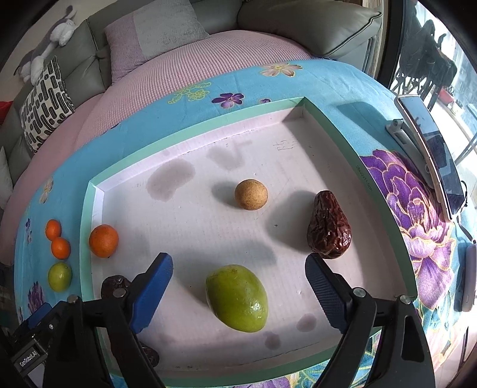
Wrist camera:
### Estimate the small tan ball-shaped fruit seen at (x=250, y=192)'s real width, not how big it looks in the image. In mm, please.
It measures about 26 mm.

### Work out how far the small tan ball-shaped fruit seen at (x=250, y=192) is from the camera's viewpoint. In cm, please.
Somewhere near 14.0 cm.

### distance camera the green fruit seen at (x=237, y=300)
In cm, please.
9.9 cm, roughly.

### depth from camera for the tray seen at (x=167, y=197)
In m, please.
The camera is 0.179 m from the tray seen at (x=167, y=197).

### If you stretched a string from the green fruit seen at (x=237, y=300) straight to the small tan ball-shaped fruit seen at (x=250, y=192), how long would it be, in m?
I get 0.079 m.

